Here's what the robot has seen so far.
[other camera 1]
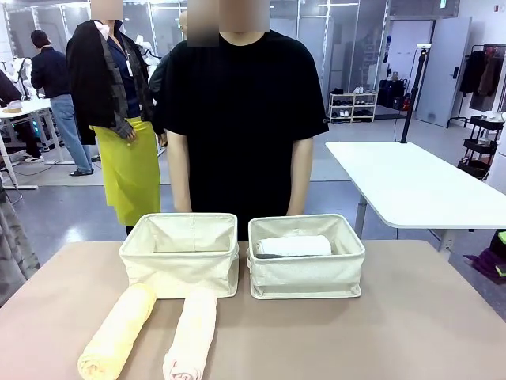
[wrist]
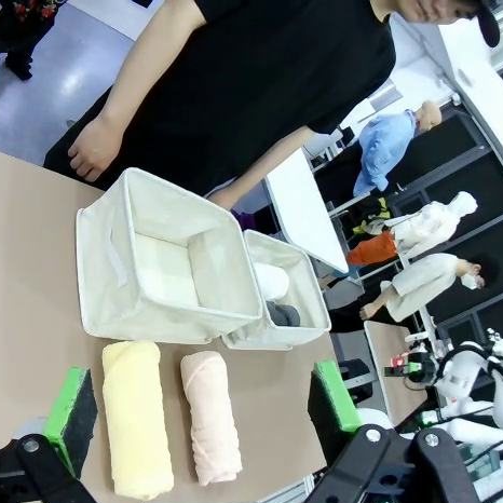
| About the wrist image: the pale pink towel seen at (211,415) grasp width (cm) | 6 |
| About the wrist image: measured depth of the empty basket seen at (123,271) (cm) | 52 |
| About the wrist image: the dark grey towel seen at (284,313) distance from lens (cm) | 84 |
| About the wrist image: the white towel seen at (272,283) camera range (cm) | 89 |
